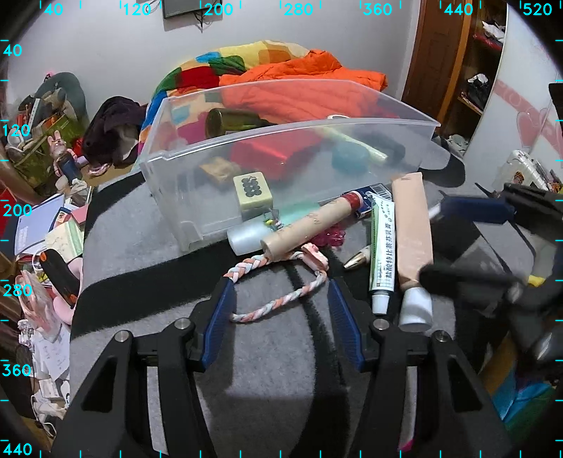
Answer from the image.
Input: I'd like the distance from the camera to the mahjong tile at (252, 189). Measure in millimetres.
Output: around 137 mm
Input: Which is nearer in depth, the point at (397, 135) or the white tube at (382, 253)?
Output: the white tube at (382, 253)
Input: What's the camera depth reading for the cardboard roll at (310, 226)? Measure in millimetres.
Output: around 136 mm
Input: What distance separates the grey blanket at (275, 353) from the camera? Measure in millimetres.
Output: around 103 mm
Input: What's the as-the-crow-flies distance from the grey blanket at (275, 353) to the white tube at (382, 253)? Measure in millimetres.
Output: around 85 mm
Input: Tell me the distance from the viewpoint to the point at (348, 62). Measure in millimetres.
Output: around 1493 mm
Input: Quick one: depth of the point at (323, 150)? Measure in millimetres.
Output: around 136 mm
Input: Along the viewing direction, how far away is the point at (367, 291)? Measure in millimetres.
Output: around 126 mm
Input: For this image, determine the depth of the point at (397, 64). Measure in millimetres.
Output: around 1570 mm
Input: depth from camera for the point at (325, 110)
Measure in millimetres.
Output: around 275 mm
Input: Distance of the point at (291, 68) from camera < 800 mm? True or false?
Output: true
